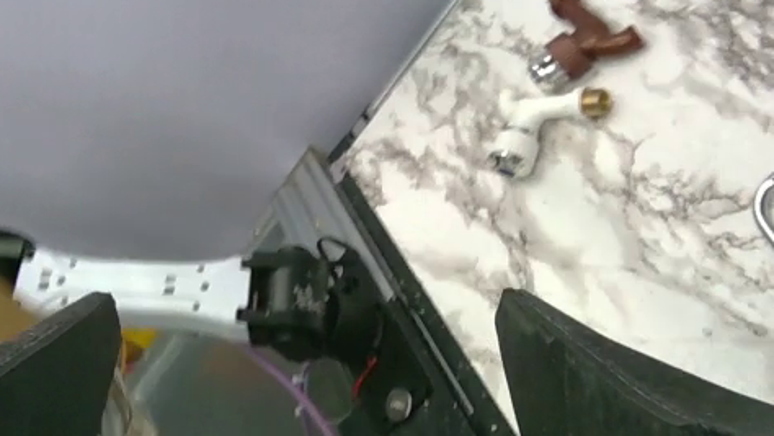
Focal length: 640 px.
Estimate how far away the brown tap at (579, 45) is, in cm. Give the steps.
Real size ≈ 5.3 cm
Edge pixels: (563, 71), (597, 17)
Size in the image = √((597 − 563)² + (71 − 17)²) = 64 px
Distance = focal length × real size / size in the image = 640 × 5.3 / 64 = 53.0 cm
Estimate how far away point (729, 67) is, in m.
0.45
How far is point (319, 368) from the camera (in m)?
0.68
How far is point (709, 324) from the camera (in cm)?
40.1
